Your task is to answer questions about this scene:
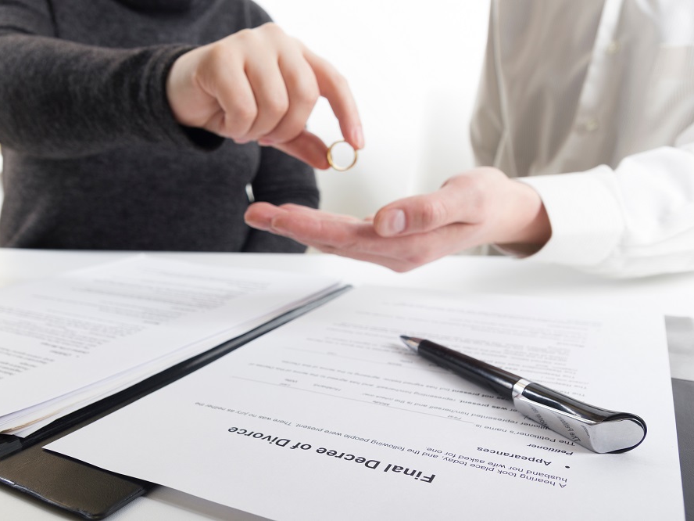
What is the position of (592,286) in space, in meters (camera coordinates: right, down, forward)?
(0.25, 0.03, 0.57)

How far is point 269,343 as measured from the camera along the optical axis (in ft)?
1.23

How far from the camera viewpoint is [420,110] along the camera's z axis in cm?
145

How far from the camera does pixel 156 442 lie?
0.25 meters

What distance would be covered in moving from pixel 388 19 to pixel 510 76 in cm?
54

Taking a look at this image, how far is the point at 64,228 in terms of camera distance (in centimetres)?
90

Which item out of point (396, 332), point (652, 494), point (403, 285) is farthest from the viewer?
point (403, 285)

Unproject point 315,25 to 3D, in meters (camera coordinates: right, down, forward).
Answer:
(-0.08, -0.63, 1.47)

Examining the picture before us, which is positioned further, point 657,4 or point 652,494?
point 657,4

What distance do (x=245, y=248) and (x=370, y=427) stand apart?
0.85 metres

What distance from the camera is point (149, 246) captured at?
3.16 feet

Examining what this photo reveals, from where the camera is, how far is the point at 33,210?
0.90m

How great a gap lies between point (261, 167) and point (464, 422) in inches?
36.2

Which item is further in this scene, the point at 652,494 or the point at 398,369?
the point at 398,369

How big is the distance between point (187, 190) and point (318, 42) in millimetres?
717

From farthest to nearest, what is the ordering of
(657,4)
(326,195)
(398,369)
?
(326,195)
(657,4)
(398,369)

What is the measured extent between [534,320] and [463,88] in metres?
1.16

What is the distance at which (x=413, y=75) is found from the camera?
1.43 m

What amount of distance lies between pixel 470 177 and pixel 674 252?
10.0 inches

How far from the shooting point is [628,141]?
857 mm

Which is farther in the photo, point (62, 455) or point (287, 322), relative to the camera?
point (287, 322)

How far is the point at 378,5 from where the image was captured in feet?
4.68

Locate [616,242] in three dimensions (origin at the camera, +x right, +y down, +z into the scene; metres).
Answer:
(0.26, -0.02, 0.55)
